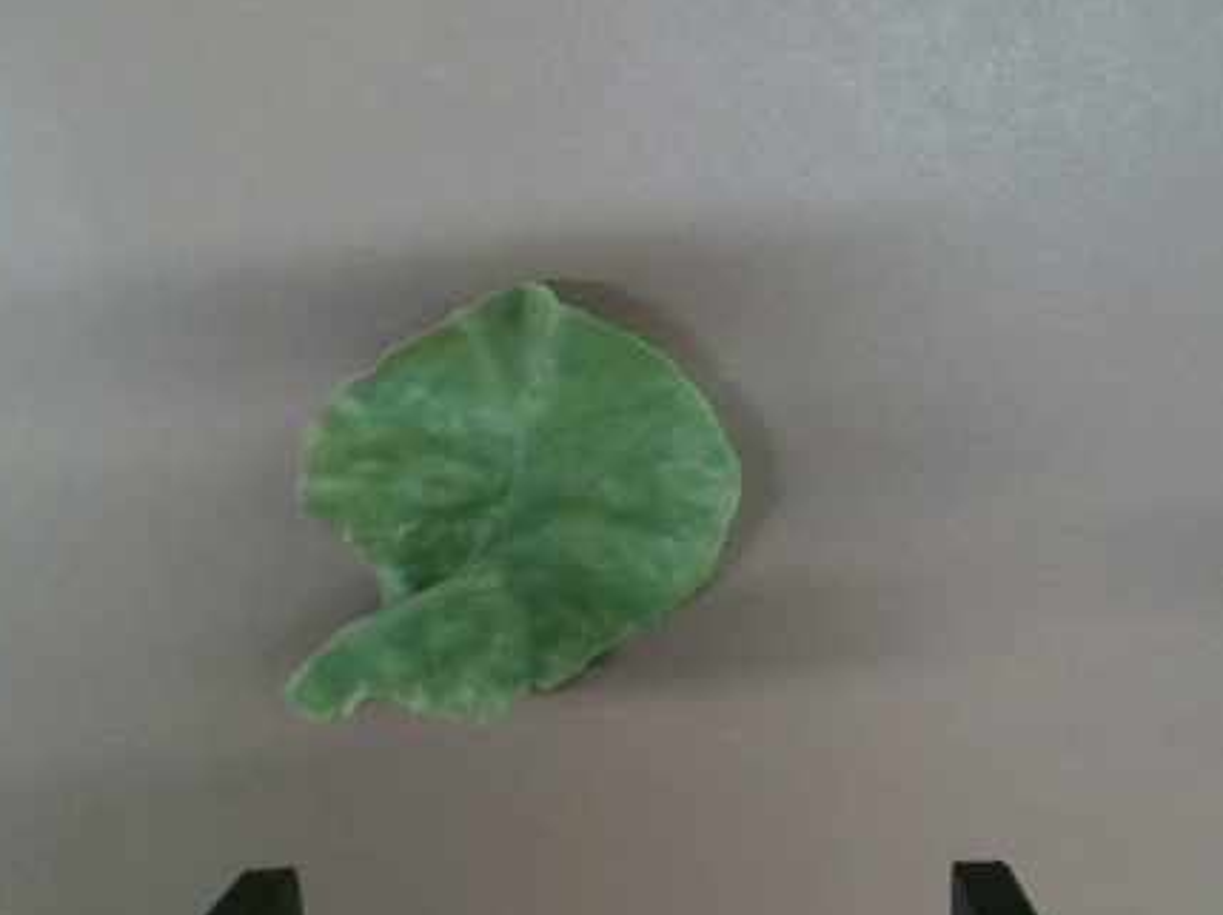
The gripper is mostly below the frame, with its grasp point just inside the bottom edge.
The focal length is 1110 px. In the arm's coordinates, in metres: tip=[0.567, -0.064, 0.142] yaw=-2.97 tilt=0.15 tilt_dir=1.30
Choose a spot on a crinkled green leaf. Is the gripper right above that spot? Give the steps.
Crinkled green leaf: pixel (520, 508)
Spot straight below the gripper: (692, 563)
Offset right in the image ≈ -0.047 m
Offset up in the image ≈ 0.015 m
Image right, in the arm's axes = (cos(yaw), sin(yaw)) = (cos(-2.97), sin(-2.97)) = (-0.985, -0.171)
Image up, in the arm's axes = (-sin(yaw), cos(yaw)) = (0.171, -0.985)
Move = offset right × image right + offset up × image up = -0.047 × (-0.985, -0.171) + 0.015 × (0.171, -0.985) = (0.049, -0.007) m
Target = tip + move = (0.567, -0.064) + (0.049, -0.007) = (0.616, -0.071) m
Distance to move = √(0.049² + (-0.007)²) = 0.049 m
Lined up (within 0.02 m)? 0.049 ≥ 0.02, so no
